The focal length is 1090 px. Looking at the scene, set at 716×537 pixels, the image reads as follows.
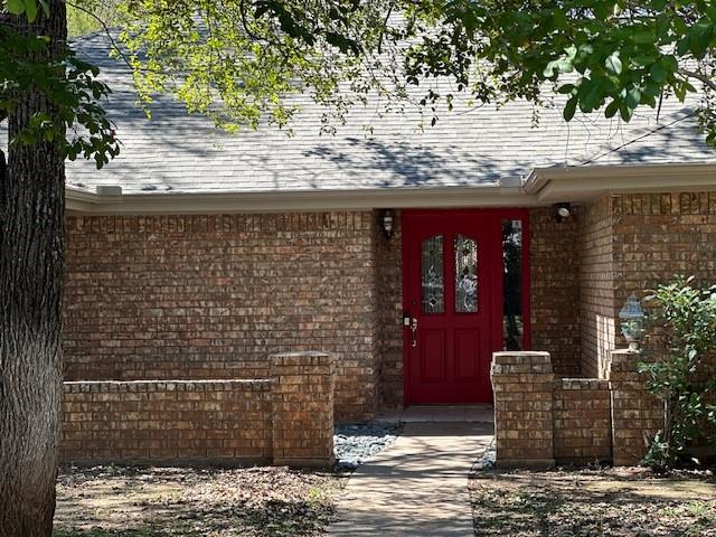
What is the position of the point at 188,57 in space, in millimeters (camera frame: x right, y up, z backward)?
(-1979, 2462, -12680)

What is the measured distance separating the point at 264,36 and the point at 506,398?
15.5ft

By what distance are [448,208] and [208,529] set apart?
22.6 ft

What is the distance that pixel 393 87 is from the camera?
14.8 m

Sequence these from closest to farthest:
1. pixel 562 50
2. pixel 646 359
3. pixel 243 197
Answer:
pixel 562 50 < pixel 646 359 < pixel 243 197

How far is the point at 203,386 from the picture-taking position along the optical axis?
32.7 feet

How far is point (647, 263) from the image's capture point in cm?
1048

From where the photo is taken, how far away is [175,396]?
9969 millimetres

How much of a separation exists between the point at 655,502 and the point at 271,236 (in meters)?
5.94

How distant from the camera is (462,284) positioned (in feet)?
45.6

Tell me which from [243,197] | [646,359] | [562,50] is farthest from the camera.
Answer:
[243,197]

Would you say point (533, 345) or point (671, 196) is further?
point (533, 345)

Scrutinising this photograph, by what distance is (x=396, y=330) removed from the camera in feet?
45.1

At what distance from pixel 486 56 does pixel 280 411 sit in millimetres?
4344

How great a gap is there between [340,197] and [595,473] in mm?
4337

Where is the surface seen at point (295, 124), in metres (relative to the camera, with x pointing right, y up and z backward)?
(-0.80, 1.85, -13.98)

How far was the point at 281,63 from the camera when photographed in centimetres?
1134

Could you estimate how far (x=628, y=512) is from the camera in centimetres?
789

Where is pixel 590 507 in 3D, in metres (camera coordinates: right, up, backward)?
(1.73, -1.78, -8.09)

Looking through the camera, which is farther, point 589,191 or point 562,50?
point 589,191

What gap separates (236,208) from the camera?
12258mm

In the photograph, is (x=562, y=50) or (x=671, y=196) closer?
(x=562, y=50)

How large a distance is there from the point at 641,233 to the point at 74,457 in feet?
19.0
